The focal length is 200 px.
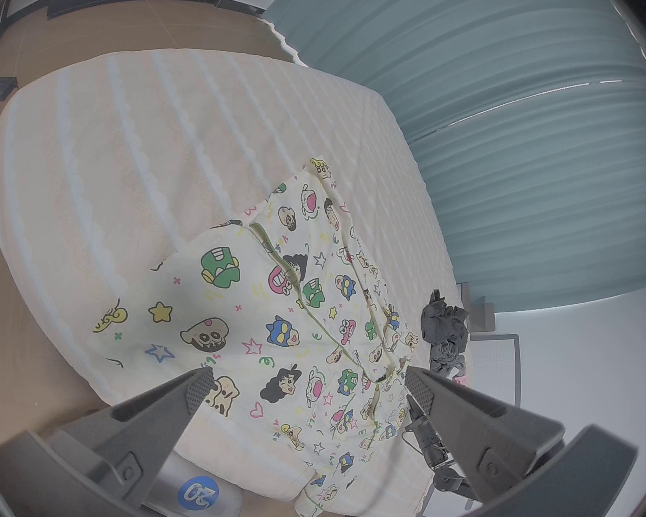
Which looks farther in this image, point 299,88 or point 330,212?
point 299,88

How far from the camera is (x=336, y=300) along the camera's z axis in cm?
35.0

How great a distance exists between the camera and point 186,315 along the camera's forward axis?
177mm

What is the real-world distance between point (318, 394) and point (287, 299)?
0.532ft

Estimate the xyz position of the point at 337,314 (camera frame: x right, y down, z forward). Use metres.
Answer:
(0.026, 0.096, 0.346)

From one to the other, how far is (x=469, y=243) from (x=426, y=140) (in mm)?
857

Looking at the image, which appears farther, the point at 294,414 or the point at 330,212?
the point at 330,212

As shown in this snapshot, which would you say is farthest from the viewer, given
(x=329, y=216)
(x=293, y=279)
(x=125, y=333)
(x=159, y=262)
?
(x=329, y=216)

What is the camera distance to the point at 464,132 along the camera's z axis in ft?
3.476

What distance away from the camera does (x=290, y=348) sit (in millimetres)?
262

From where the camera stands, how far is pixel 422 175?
4.542 feet

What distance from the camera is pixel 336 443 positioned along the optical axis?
0.281 m

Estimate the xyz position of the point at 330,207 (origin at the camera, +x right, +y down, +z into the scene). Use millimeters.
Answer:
(14, -98, 388)

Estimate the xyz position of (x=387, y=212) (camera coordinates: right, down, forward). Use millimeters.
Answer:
(197, -142, 609)

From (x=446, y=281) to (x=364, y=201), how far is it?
87.5 centimetres

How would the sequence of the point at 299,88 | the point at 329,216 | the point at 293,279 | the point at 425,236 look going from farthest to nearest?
the point at 425,236 > the point at 299,88 > the point at 329,216 > the point at 293,279

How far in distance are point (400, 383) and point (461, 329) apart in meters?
0.498

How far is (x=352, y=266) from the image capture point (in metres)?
0.405

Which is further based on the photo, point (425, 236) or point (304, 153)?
point (425, 236)

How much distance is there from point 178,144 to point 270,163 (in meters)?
0.145

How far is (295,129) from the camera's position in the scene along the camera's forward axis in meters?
0.379

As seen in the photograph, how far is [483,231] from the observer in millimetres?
1343

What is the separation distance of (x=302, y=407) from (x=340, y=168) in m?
0.484
